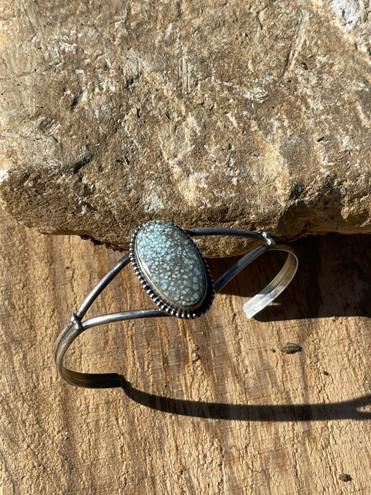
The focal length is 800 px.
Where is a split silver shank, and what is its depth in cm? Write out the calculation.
Position in the image: (156, 312)
Opposite edges: (53, 354), (291, 247)
Size in the image = sqrt((291 - 53)^2 + (354 - 247)^2) = 261 px
True size: about 6.6 cm
Distance = focal length * true size / size in the image = 800 * 6.6 / 261 = 20.2 cm
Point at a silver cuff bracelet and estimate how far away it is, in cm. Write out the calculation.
Position in the image: (170, 285)
Opposite edges: (56, 342), (281, 239)
Size in the image = sqrt((281 - 56)^2 + (342 - 239)^2) = 247 px
True size: about 5.8 cm
Distance = focal length * true size / size in the image = 800 * 5.8 / 247 = 18.8 cm
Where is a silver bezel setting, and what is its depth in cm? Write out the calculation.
Position in the image: (160, 296)
Opposite edges: (129, 250), (206, 310)
Size in the image = sqrt((206 - 129)^2 + (310 - 250)^2) = 98 px
True size: about 2.3 cm
Distance = focal length * true size / size in the image = 800 * 2.3 / 98 = 18.8 cm
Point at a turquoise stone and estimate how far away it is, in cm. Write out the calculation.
Position in the image: (172, 263)
Opposite edges: (147, 222), (197, 305)
Size in the image = sqrt((197 - 147)^2 + (305 - 222)^2) = 97 px
True size: about 2.2 cm
Distance = focal length * true size / size in the image = 800 * 2.2 / 97 = 18.1 cm
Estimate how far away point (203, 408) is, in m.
0.222
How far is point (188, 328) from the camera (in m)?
0.228
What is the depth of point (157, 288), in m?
0.185
